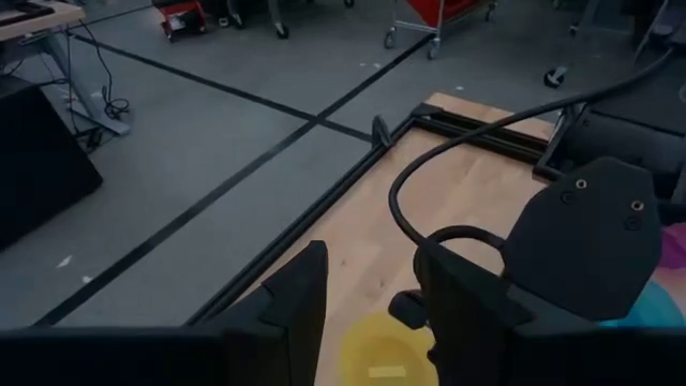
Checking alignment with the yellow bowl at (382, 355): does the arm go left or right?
Should be right.
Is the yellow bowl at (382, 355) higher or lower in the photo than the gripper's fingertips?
In the photo, the yellow bowl at (382, 355) appears lower than the gripper's fingertips.
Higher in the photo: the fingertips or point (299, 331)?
In the photo, the fingertips appear higher than point (299, 331).
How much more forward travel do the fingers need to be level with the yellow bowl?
Approx. 25 cm.
